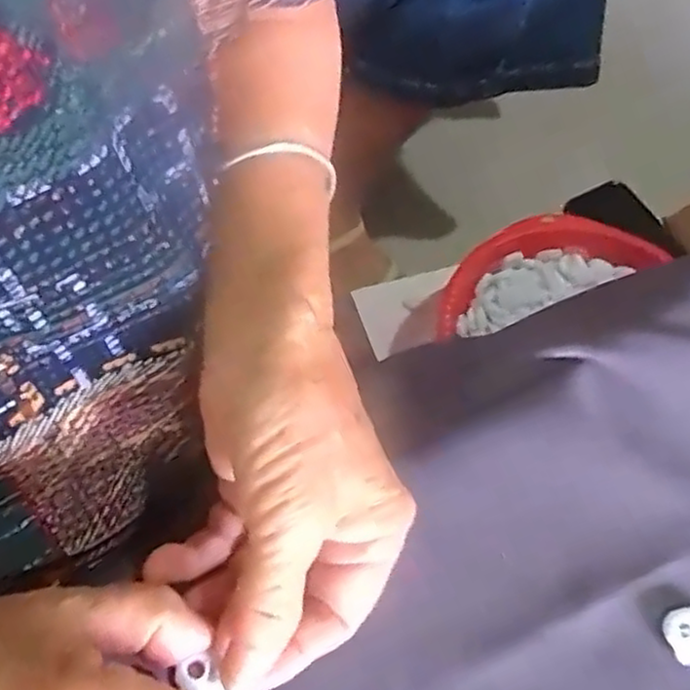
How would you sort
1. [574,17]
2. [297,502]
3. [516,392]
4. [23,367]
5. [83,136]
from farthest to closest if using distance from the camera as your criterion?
[574,17], [516,392], [23,367], [297,502], [83,136]

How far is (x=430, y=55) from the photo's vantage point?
680 mm

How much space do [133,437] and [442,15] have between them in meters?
0.54

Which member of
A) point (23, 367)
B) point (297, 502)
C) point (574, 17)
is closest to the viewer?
point (297, 502)

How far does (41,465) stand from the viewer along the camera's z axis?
0.26 meters

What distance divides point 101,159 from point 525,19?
57.1cm

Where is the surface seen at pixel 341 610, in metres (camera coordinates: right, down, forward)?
(-0.002, 0.088, 0.234)

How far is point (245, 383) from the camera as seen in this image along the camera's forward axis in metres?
0.23

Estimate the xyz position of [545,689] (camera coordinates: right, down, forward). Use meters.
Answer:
(0.071, 0.123, 0.256)

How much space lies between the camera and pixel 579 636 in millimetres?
264

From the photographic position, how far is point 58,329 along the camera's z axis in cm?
22.5

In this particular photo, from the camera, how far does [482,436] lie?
315 mm

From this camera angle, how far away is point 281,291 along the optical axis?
23.2cm

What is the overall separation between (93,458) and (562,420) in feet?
0.64

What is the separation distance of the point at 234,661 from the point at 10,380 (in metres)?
0.12

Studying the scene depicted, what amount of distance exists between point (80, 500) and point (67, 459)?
0.03 meters

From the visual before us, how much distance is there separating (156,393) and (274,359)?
7.0 centimetres

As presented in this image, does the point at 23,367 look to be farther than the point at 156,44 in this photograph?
Yes

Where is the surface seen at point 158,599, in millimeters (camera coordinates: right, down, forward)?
(-56, 76, 207)

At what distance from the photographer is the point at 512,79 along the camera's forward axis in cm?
72.2

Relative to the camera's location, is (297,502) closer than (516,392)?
Yes

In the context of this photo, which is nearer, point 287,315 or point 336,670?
point 287,315

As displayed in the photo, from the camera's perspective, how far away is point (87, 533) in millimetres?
282
